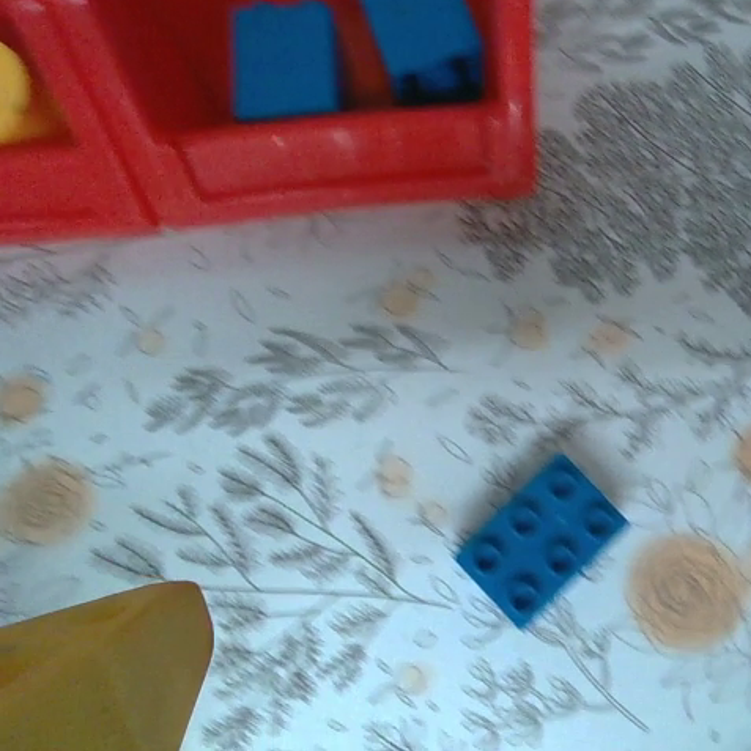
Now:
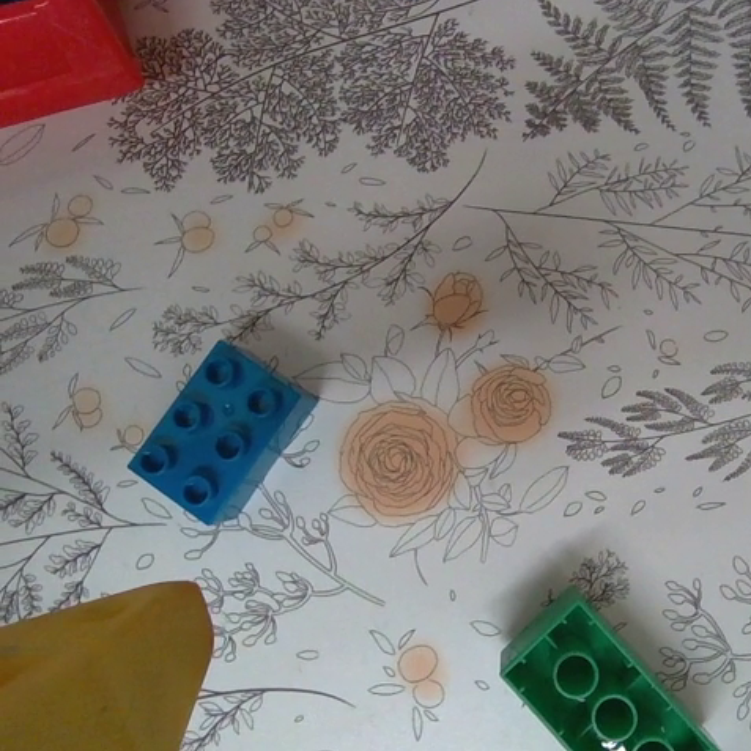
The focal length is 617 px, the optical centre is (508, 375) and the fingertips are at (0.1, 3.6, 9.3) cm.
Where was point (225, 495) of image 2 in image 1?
[540, 603]
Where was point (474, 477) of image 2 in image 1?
out of view
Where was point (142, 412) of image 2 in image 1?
[447, 494]
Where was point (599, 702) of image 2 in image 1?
out of view
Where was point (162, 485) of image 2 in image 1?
[488, 584]
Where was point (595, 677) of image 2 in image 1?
out of view
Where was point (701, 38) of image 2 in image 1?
out of view
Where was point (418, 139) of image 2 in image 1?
[750, 284]
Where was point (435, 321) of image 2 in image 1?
[741, 466]
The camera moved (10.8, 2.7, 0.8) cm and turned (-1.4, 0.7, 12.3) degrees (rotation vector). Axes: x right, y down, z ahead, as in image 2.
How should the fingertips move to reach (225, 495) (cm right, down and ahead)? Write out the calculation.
Same point in image 1: (540, 603)
Lens distortion: small
Without the rotation = (540, 603) rotated by (1.4, -0.7, -12.3) degrees = (578, 575)
Parallax in x = 578 - 225 = 353 px
Pixels from centre = 578 - 508 = 70 px
Depth = (focal length * move right - pixels from centre * move ahead) / parallax = (617 * 10.8 - 70 * 0.8) / 353 = (6663.6 - 56) / 353 = 6607.6 / 353 = 18.7 cm
Right of the camera = (x - centre x) * depth / focal length = (225 - 508) * 18.7 / 617 = -8.6 cm
Down from the camera = (y - centre y) * depth / focal length = (495 - 375) * 18.7 / 617 = 3.6 cm
From the fingertips = (right, down, depth) - fingertips = (-8.6, 3.6, 18.7) - (0.1, 3.6, 9.3) = (-8.7, 0.0, 9.4) cm
Would closing now pinch that exact spot? no
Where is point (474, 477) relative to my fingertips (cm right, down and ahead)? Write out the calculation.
Same point in image 1: out of view, so can't triangulate
Depth ~ 20.3 cm
Right of the camera = (x - centre x) * depth / focal length = (474 - 508) * 20.3 / 617 = -1.1 cm
Down from the camera = (y - centre y) * depth / focal length = (477 - 375) * 20.3 / 617 = 3.4 cm
From the fingertips = (right, down, depth) - fingertips = (-1.1, 3.4, 20.3) - (0.1, 3.6, 9.3) = (-1.2, -0.2, 11.0) cm
Would closing now pinch that exact spot? no
